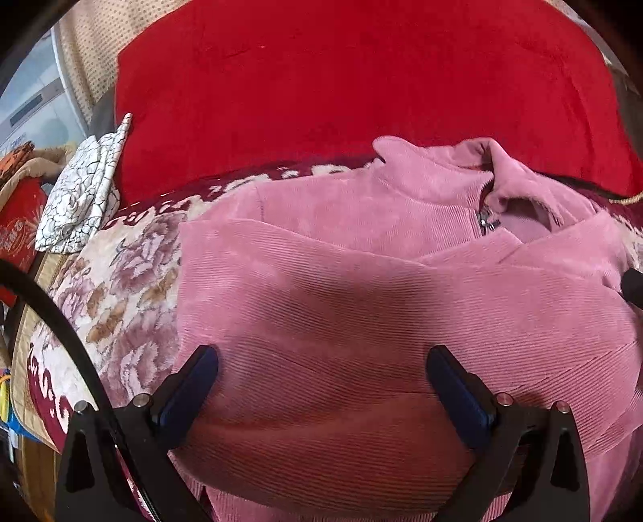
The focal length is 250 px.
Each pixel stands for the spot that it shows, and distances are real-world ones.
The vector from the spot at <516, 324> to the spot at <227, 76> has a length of 0.506 meters.
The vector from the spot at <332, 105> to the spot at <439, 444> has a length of 0.398 meters.
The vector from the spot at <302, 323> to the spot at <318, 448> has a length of 0.063 meters.
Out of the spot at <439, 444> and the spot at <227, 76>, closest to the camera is the spot at <439, 444>.
